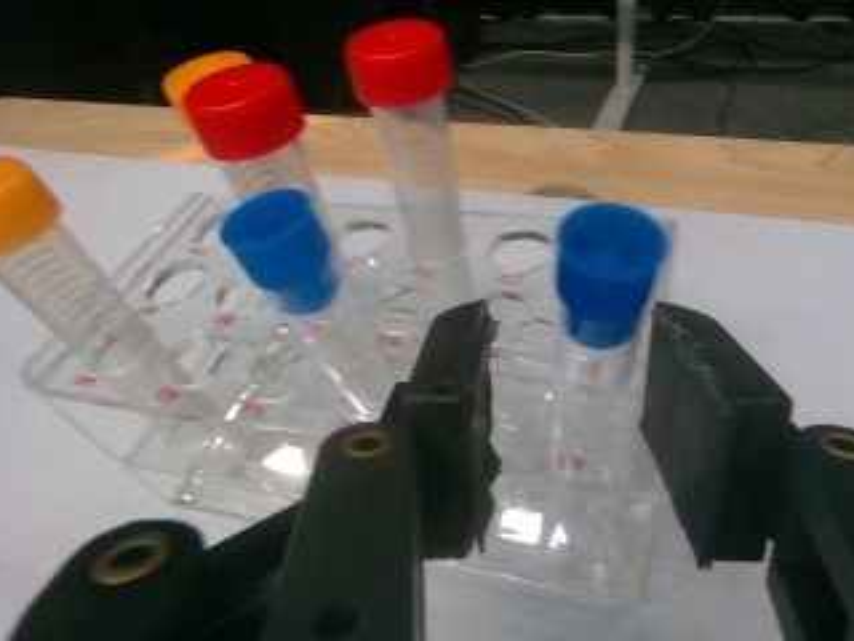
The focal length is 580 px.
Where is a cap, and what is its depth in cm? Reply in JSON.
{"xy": [4, 206], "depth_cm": 11.0}
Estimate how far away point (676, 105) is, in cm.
154.8
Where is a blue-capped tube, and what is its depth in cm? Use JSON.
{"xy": [612, 244], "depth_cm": 8.0}
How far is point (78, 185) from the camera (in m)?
0.354
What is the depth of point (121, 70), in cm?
132.8
